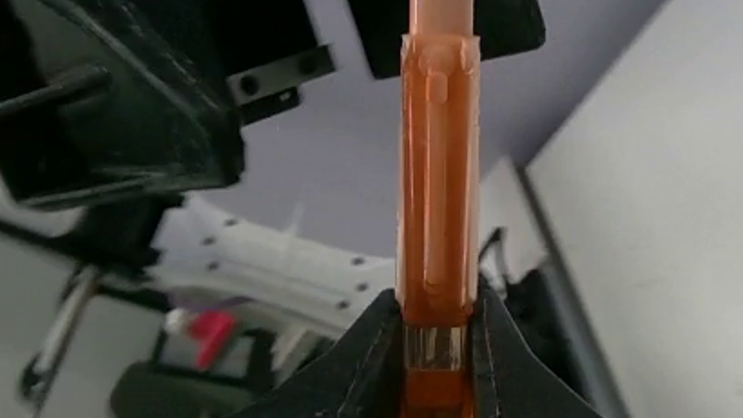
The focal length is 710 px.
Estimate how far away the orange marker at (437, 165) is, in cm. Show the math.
Physical size ≈ 1.3 cm
Edge pixels: (401, 165), (477, 167)
Size in pixels = √((477 - 401)² + (167 - 165)²) = 76 px
Depth = focal length · physical size / size in pixels = 710 · 1.3 / 76 = 12.1 cm
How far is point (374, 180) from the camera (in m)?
0.845
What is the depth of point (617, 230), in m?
0.627
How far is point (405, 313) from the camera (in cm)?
12.1
